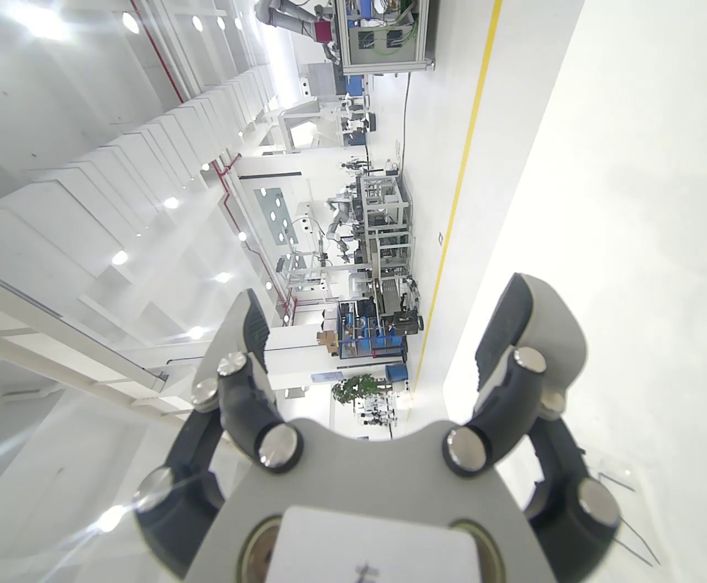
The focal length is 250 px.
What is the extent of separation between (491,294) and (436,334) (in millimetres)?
3064

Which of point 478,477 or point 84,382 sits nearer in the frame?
point 478,477

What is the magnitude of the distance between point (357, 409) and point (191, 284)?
4989 mm

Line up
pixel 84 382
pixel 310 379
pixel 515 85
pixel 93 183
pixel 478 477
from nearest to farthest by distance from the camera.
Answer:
pixel 478 477 → pixel 515 85 → pixel 93 183 → pixel 84 382 → pixel 310 379

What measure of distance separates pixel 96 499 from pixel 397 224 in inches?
233.72

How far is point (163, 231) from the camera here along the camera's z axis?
4.08 metres

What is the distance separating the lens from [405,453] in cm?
5.5

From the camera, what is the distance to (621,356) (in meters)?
0.22

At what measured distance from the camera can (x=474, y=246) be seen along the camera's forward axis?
2.03 metres

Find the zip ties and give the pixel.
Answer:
(620, 482)

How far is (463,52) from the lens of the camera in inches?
76.37

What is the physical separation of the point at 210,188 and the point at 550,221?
6.02 metres

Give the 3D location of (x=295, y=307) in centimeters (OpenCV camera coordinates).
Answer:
(-225.8, 100.1, 701.0)

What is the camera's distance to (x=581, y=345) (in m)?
0.07

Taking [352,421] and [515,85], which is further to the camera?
[352,421]

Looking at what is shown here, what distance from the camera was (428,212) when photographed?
10.593 feet

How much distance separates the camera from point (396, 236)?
4.22 meters

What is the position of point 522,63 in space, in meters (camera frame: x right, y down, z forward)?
(0.792, -1.124, 1.324)
